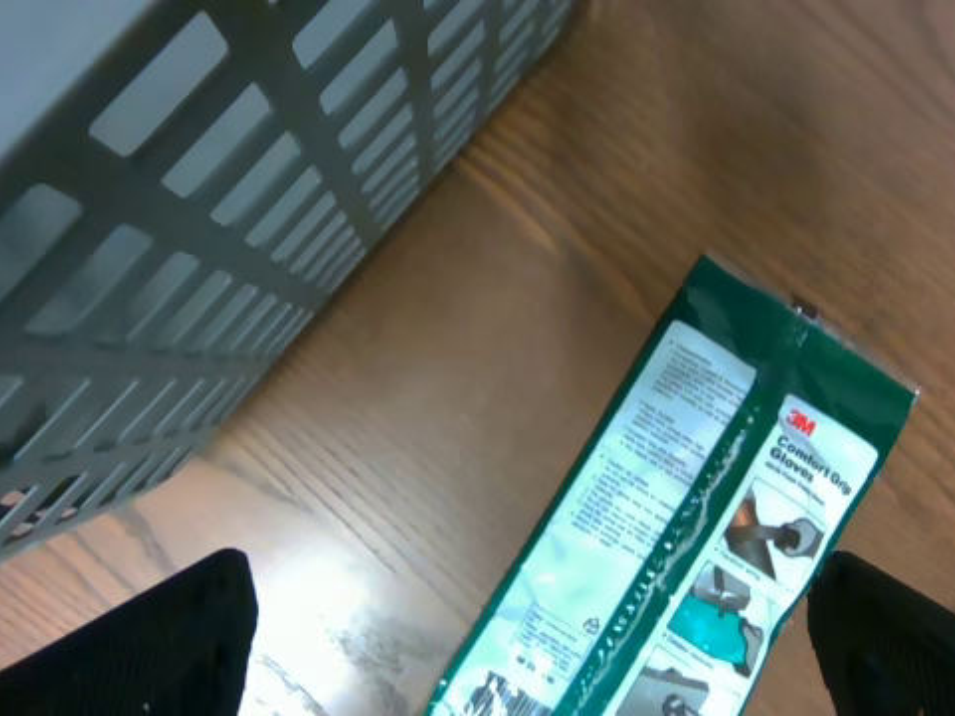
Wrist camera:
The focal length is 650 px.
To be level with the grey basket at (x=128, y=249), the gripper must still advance 0.051 m.
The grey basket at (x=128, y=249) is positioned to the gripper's left.
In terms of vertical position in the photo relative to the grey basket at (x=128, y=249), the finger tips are further down.
